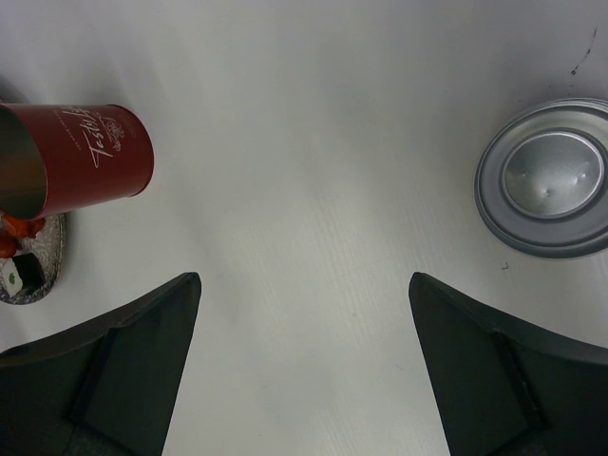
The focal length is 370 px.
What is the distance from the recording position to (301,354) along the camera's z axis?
334 millimetres

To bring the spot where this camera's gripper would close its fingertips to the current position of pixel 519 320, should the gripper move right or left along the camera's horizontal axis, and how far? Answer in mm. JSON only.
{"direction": "right", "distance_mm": 55}

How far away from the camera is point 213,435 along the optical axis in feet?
1.366

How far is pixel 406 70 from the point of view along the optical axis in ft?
0.777

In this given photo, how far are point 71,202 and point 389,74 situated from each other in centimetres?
25.2

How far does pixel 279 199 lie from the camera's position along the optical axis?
299 millimetres

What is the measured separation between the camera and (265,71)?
0.273 meters

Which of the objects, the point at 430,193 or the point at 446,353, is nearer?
the point at 446,353

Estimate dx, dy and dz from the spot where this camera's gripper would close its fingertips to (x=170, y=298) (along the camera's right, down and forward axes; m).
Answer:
(-0.042, 0.002, -0.031)

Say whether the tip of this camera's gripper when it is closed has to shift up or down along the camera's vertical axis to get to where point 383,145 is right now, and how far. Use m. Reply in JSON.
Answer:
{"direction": "up", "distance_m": 0.079}

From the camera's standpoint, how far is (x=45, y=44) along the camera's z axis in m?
0.349

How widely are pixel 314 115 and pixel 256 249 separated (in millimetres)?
123

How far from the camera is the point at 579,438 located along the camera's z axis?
6.1 cm

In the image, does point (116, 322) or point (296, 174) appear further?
point (296, 174)

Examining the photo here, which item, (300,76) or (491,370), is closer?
(491,370)

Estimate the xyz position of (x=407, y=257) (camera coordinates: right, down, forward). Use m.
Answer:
(0.072, 0.019, 0.271)

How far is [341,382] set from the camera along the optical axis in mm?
326

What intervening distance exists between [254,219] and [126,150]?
122mm

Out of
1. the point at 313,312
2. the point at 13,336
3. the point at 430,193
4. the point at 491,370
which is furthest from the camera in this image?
the point at 13,336

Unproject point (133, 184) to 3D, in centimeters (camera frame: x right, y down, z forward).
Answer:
(-15.7, -4.3, 33.2)

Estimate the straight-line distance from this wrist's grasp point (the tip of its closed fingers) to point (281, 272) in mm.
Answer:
170

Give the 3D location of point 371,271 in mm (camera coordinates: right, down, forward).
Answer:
(49, 30, 285)

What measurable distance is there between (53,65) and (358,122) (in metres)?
0.305

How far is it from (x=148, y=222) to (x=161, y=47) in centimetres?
15.8

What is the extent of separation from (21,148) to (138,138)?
0.288 feet

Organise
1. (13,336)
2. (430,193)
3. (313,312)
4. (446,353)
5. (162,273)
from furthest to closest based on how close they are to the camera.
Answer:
(13,336)
(162,273)
(313,312)
(430,193)
(446,353)

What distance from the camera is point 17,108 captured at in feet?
0.825
